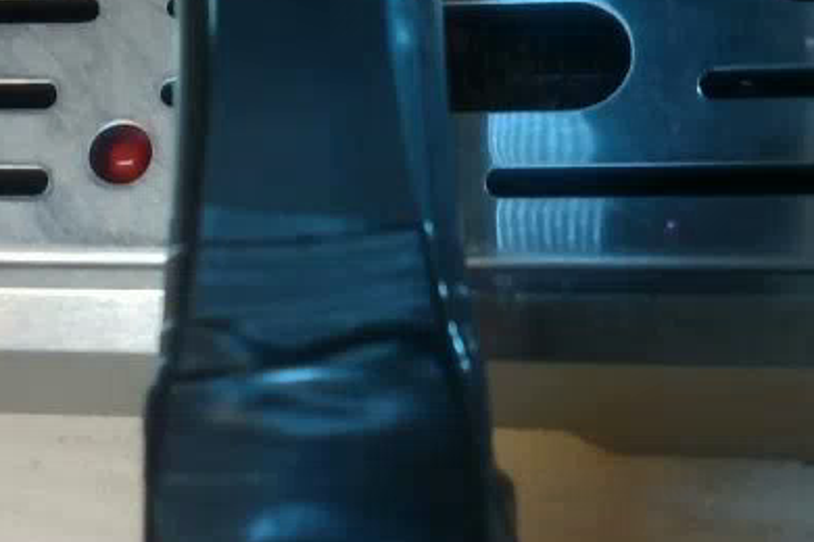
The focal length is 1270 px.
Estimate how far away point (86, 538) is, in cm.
26.0
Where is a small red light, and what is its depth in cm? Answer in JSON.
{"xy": [122, 149], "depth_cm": 21.6}
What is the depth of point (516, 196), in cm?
20.4
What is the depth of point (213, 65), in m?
0.11
